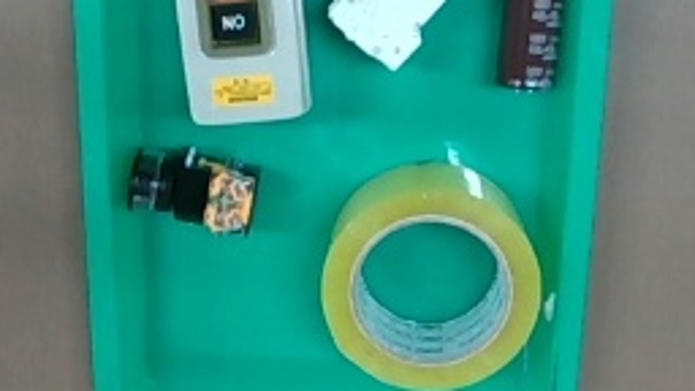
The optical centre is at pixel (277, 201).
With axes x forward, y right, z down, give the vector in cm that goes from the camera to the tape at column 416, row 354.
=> (55.1, 7.3, 8.0)
